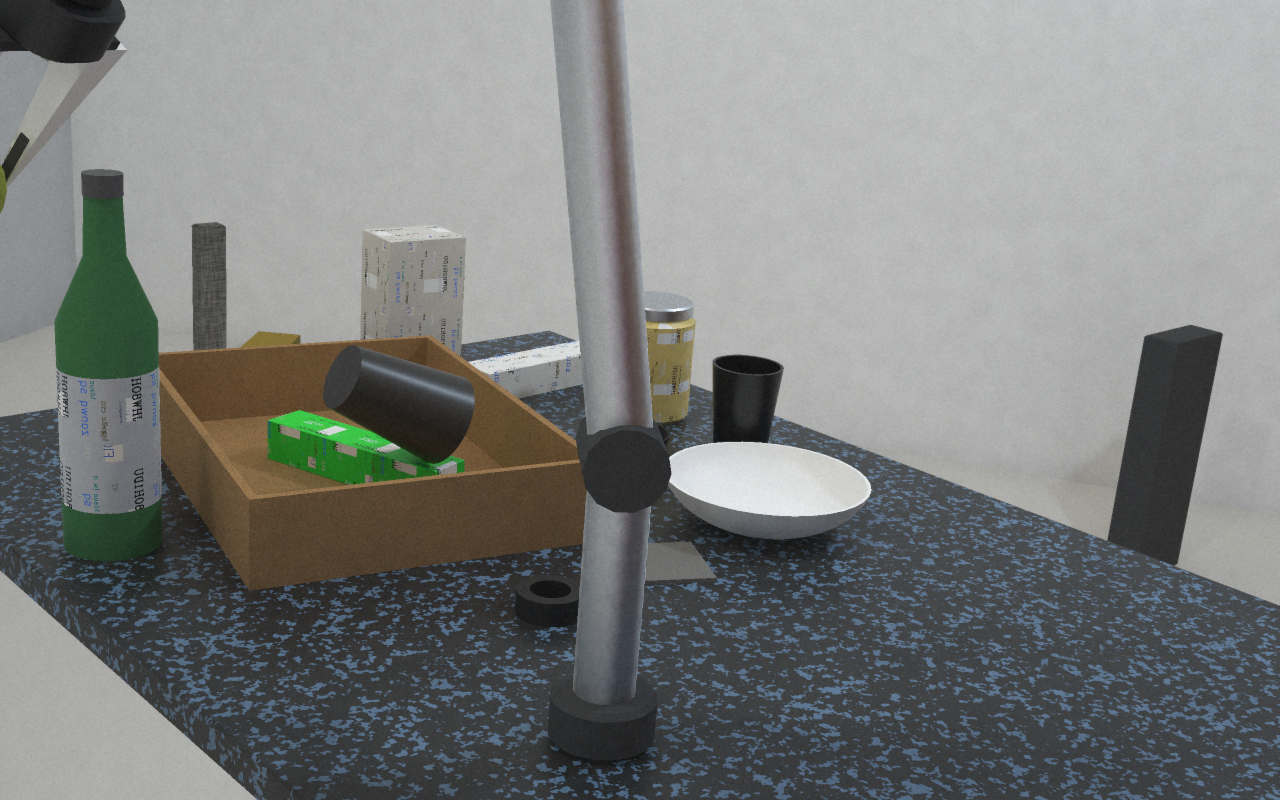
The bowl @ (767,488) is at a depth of 1.4 m.
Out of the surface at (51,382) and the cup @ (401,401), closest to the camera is the cup @ (401,401).
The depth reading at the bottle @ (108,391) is 1.2 m.
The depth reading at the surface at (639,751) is 1.0 m.
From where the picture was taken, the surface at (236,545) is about 1.2 m away.
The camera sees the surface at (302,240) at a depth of 4.7 m.
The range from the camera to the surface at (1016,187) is 4.1 m.
